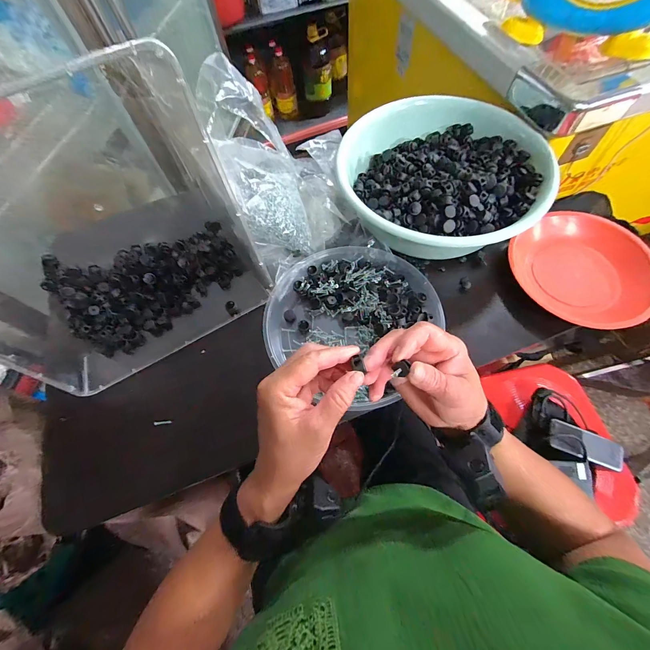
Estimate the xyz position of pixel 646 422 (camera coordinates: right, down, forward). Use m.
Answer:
(1.177, 0.358, 1.094)

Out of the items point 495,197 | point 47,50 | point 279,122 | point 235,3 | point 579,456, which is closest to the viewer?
point 495,197

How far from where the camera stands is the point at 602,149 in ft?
1.75

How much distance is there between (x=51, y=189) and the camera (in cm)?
78.8

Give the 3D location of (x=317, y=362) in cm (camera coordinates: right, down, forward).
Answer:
(-0.6, 3.0, 23.5)

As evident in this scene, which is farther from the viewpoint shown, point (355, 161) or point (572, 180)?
point (572, 180)

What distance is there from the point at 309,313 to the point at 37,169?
2.796 feet

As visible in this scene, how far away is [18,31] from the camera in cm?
69.7

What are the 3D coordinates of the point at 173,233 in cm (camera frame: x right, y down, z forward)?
(-23.2, -14.1, 45.8)

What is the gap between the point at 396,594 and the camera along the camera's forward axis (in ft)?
0.77

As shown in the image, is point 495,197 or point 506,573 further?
point 495,197

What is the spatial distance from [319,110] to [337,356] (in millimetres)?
1913

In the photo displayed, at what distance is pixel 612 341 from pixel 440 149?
1.17 metres

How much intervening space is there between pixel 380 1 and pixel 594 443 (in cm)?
111.4

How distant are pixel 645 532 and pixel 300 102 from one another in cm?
233.2

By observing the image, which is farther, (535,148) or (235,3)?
(235,3)

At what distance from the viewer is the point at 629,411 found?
1.11m

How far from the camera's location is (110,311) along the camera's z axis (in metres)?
0.43

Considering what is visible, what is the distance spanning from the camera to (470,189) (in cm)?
40.0

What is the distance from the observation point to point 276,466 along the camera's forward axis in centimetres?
22.3

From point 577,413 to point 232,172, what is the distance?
778 mm

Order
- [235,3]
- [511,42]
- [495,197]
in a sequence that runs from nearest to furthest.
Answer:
[495,197]
[511,42]
[235,3]

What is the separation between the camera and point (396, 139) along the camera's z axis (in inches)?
20.70
